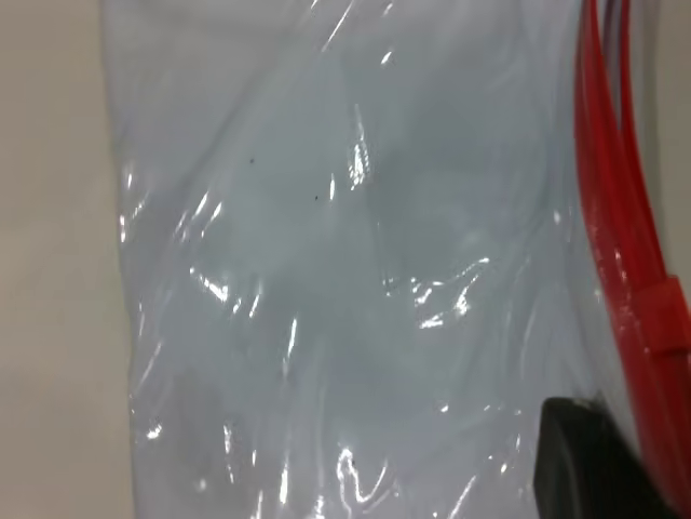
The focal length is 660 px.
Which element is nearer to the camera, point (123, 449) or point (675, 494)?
point (675, 494)

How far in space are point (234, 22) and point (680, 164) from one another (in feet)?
0.61

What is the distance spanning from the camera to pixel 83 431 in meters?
0.27

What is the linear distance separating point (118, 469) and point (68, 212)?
11.9cm

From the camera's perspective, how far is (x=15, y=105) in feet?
1.10

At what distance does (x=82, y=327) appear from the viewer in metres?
0.28

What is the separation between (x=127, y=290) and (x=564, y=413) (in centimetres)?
20.8

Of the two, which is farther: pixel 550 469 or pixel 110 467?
pixel 110 467

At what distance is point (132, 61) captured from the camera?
1.005 ft

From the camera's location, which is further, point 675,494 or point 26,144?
point 26,144

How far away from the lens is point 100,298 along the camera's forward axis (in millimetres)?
283

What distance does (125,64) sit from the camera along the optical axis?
1.009 ft

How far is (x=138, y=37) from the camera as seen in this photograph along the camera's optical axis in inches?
12.10

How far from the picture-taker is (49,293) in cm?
29.7

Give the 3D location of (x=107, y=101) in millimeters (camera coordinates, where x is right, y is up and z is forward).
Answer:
(-108, 76, 308)

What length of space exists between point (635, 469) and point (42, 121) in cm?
30.5

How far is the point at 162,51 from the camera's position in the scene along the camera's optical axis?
0.983 ft

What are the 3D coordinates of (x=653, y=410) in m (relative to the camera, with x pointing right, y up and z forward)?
(0.057, -0.026, 0.120)

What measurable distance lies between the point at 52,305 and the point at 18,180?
0.07 metres

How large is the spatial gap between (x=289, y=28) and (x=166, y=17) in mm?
67

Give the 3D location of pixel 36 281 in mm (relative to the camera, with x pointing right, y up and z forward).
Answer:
(-138, -8, 302)
